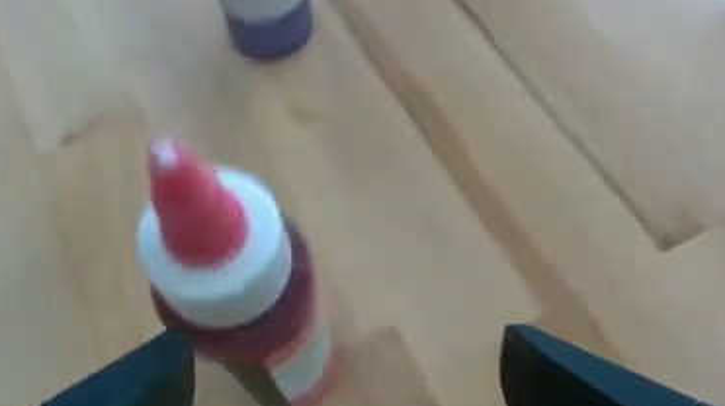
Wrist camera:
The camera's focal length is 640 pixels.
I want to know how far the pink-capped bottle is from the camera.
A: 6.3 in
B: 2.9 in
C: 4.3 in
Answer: C
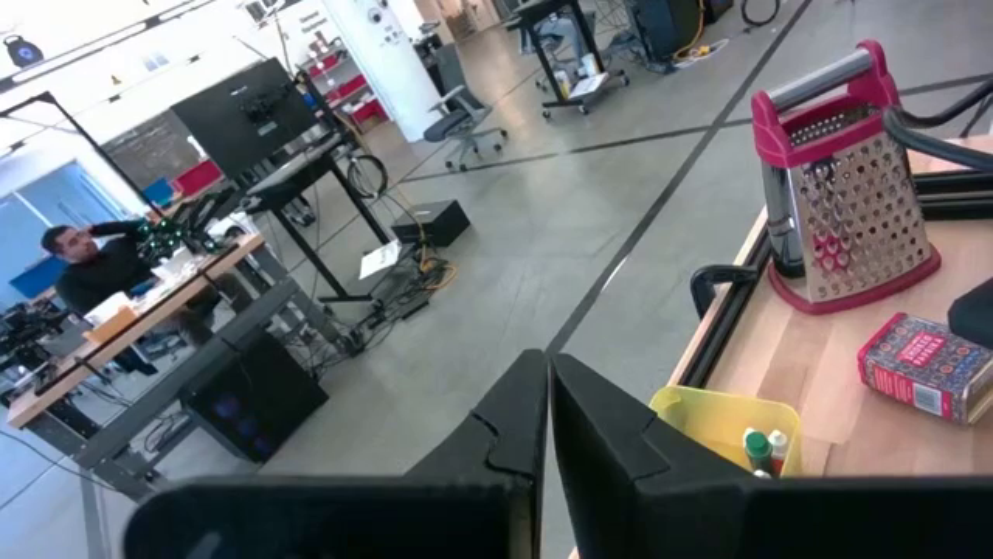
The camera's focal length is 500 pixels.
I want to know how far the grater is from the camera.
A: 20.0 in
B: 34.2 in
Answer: A
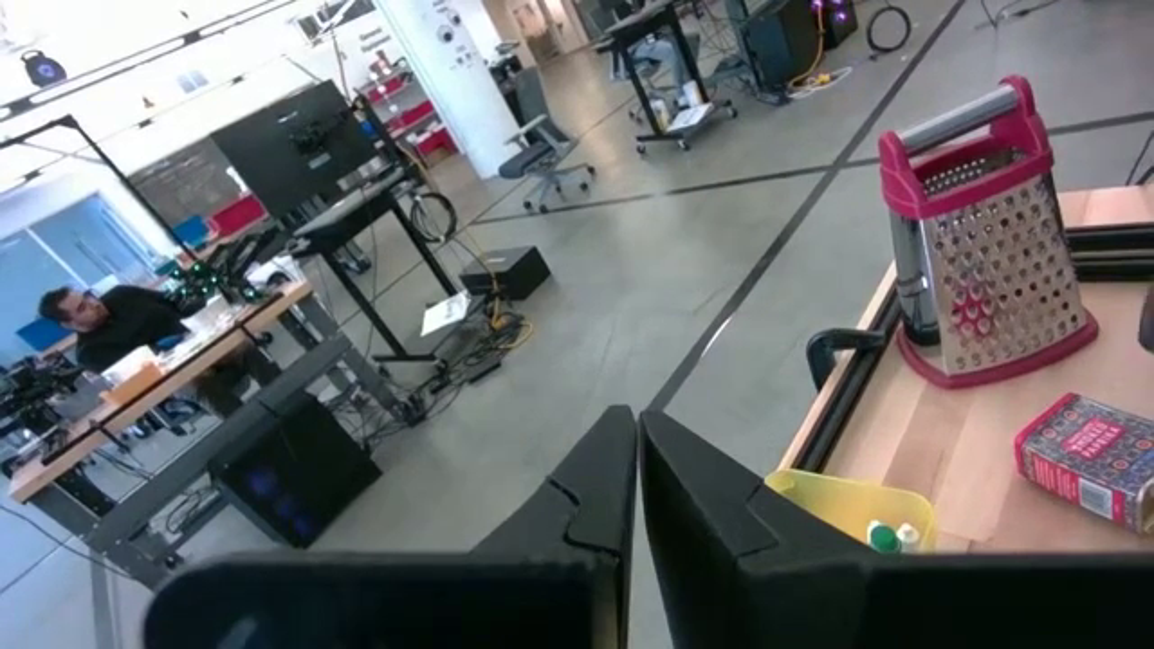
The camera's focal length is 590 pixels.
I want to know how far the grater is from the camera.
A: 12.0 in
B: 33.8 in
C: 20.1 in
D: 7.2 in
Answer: C
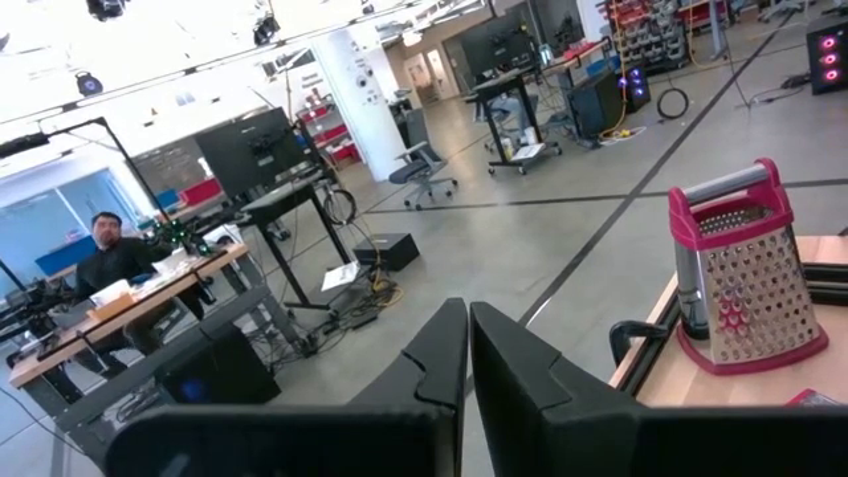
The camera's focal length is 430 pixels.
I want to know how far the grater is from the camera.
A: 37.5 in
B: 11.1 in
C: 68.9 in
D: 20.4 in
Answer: D
